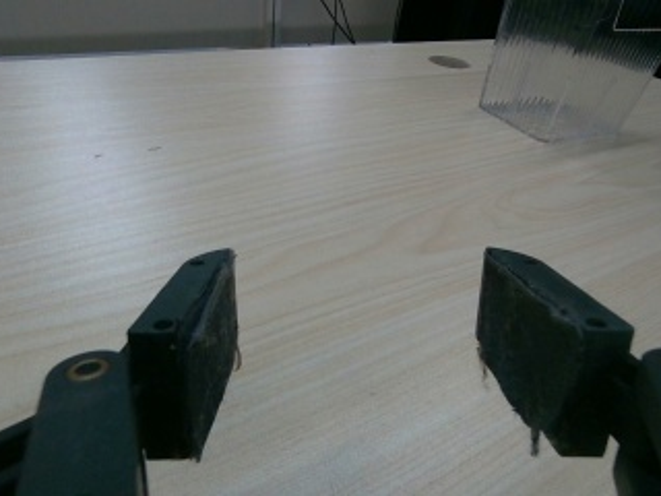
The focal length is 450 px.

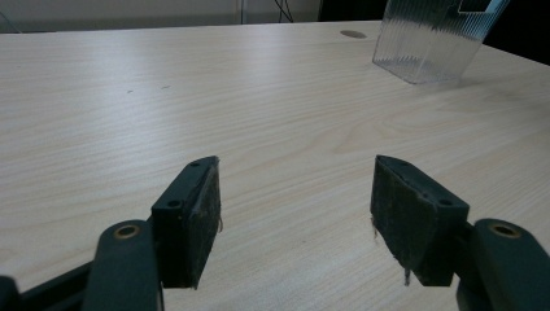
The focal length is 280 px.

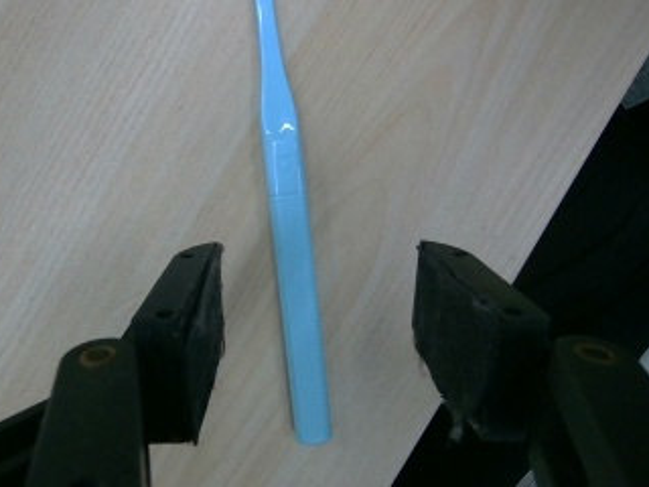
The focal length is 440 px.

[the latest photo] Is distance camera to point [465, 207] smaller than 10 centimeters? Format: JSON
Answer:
{"value": false}
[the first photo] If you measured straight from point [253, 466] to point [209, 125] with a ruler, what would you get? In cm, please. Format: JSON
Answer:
{"value_cm": 24.4}
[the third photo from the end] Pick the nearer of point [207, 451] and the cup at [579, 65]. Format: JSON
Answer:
{"value": "point [207, 451]"}
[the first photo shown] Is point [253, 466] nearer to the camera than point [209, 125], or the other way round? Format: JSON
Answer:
{"value": "point [253, 466]"}
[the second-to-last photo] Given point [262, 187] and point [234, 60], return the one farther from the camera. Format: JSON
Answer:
{"value": "point [234, 60]"}
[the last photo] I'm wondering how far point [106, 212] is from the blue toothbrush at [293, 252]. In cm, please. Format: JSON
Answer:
{"value_cm": 6.1}
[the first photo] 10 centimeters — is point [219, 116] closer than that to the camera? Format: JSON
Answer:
{"value": false}
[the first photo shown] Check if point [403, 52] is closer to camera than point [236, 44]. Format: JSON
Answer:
{"value": true}
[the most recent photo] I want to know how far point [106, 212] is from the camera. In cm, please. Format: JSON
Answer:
{"value_cm": 13.6}
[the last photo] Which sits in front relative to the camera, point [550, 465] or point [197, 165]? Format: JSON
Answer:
{"value": "point [550, 465]"}
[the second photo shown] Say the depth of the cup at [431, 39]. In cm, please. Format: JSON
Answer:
{"value_cm": 31.3}
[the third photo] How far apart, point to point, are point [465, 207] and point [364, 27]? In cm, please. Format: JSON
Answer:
{"value_cm": 7.1}
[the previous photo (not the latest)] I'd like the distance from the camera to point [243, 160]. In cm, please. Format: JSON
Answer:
{"value_cm": 20.1}
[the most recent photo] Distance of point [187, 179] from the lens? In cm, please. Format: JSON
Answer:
{"value_cm": 14.0}
